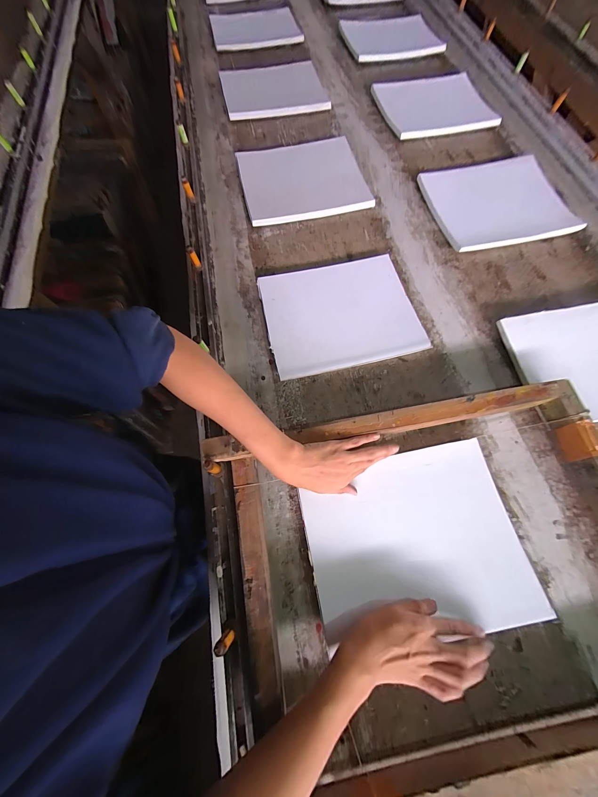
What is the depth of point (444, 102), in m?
0.724
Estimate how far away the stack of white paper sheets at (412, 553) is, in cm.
36.7
